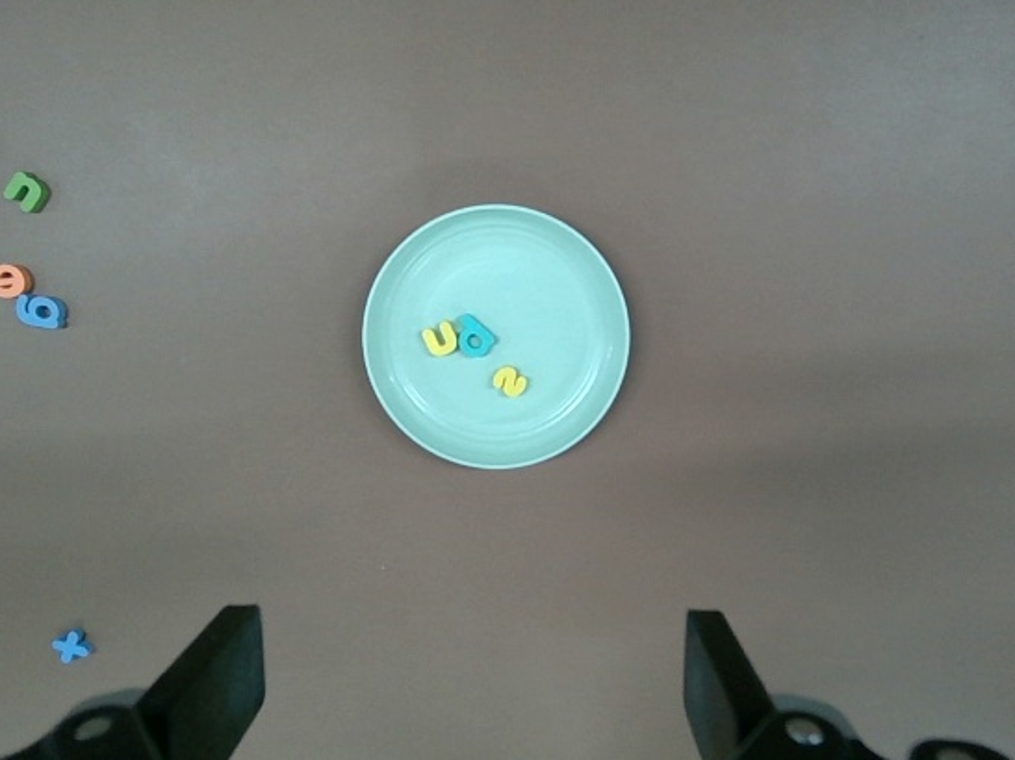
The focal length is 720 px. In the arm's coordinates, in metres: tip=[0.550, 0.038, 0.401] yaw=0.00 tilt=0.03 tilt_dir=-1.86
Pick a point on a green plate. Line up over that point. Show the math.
Green plate: pixel (561, 271)
Spot straight below the gripper: (512, 369)
Gap right in the picture ≈ 0.038 m
Gap up in the picture ≈ 0.075 m
Picture right, in the arm's axes = (cos(yaw), sin(yaw)) = (cos(0.00), sin(0.00)) = (1.000, 0.000)
Picture up, in the arm's axes = (-sin(yaw), cos(yaw)) = (0.000, 1.000)
Move = gap right · picture right + gap up · picture up = 0.038 · (1.000, 0.000) + 0.075 · (0.000, 1.000) = (0.038, 0.075) m
Goal = tip + move = (0.550, 0.038) + (0.038, 0.075) = (0.588, 0.113) m
Distance to move = √(0.038² + 0.075²) = 0.084 m
Lined up before the move (within 0.02 m)? 0.084 ≥ 0.02, so no
